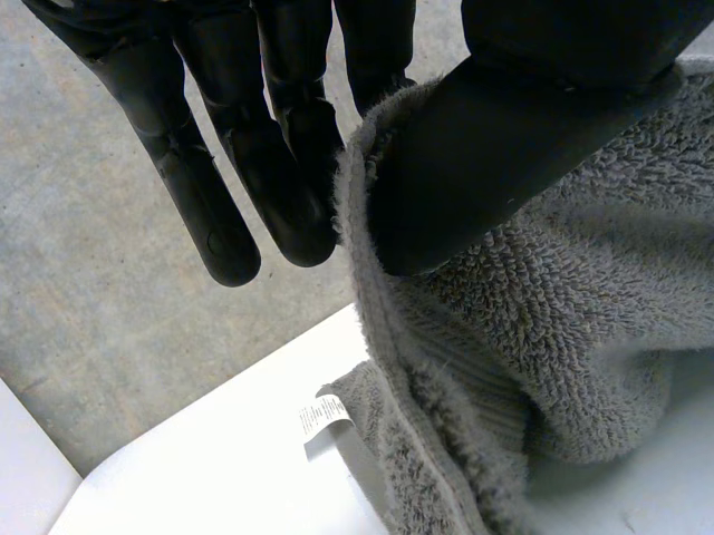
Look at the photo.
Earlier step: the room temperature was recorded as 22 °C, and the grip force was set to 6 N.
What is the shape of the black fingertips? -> The fingertips are smoothly rounded.
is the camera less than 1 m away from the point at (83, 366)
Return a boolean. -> true
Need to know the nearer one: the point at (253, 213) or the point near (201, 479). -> point near (201, 479)
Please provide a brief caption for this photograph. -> Black robotic hand holding a grey towel
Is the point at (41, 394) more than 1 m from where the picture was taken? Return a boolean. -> false
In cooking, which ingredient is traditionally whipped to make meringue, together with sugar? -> Egg whites
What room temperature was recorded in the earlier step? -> 22 °C
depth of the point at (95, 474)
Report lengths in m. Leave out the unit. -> 0.562
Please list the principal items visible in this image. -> Robotic hand, towel, tag, white surface, floor
